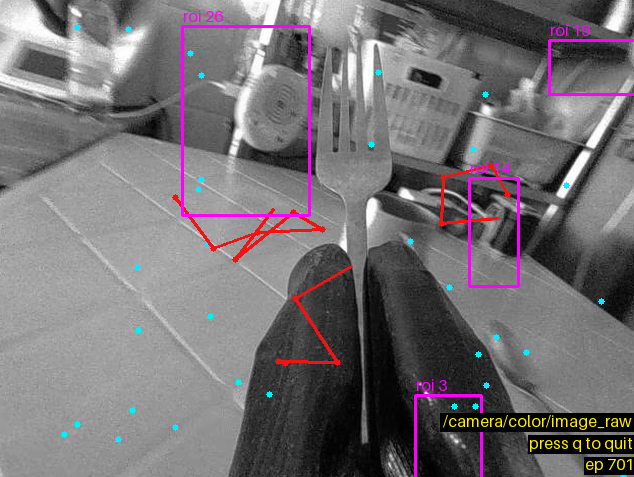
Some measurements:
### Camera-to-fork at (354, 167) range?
0.126 m.

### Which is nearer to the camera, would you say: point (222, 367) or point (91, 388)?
Point (91, 388).

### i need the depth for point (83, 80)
0.711 m.

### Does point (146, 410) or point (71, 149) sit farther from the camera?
Point (71, 149).

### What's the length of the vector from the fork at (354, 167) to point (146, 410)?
0.177 m.

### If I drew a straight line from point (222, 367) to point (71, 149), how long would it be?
0.479 m.

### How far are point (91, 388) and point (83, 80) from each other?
0.674 m.

